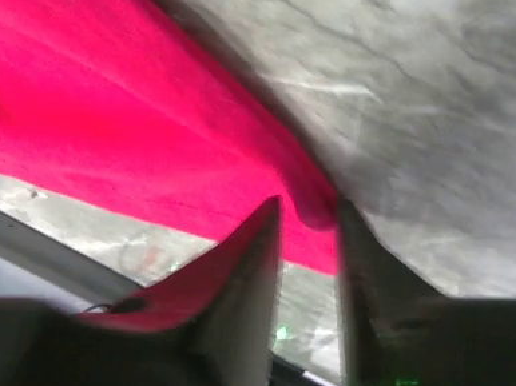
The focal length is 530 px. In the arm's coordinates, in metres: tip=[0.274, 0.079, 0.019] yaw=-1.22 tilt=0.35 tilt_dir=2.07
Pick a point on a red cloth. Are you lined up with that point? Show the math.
Red cloth: at (38, 72)
Where the gripper would land: (307, 209)
Gap right in the picture ≈ -0.077 m
Gap up in the picture ≈ 0.029 m
Picture right, in the arm's axes = (cos(yaw), sin(yaw)) = (cos(-1.22), sin(-1.22)) = (0.344, -0.939)
Picture up, in the arm's axes = (-sin(yaw), cos(yaw)) = (0.939, 0.344)
Move = gap right * picture right + gap up * picture up = -0.077 * (0.344, -0.939) + 0.029 * (0.939, 0.344) = (0.001, 0.082) m
Goal = tip + move = (0.274, 0.079) + (0.001, 0.082) = (0.275, 0.161) m
Length of the move = sqrt(0.001^2 + 0.082^2) = 0.082 m
Lined up (within 0.02 m)? 0.082 >= 0.02, so no
